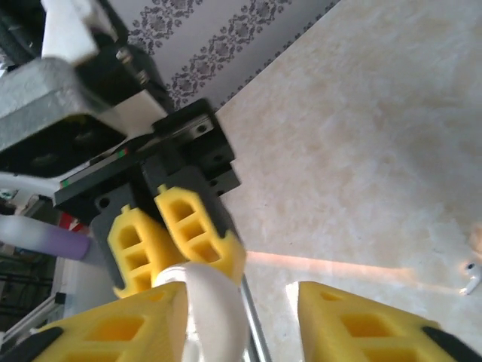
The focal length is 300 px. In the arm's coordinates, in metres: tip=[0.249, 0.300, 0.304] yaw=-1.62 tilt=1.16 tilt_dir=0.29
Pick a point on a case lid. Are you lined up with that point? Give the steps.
Case lid: at (218, 309)
Spot straight below the gripper: (421, 352)
Error right in the image ≈ -0.017 m
Error up in the image ≈ -0.001 m
Image right, in the arm's axes = (cos(yaw), sin(yaw)) = (cos(-1.62), sin(-1.62)) = (-0.049, -0.999)
Image up, in the arm's axes = (-sin(yaw), cos(yaw)) = (0.999, -0.049)
Move = error right × image right + error up × image up = -0.017 × (-0.049, -0.999) + (-0.001) × (0.999, -0.049) = (0.000, 0.017) m
Target = tip + move = (0.249, 0.300) + (0.000, 0.017) = (0.249, 0.317) m
Length of the move = √(0.000² + 0.017²) = 0.017 m
Lined up (within 0.02 m)? 0.017 < 0.02, so yes
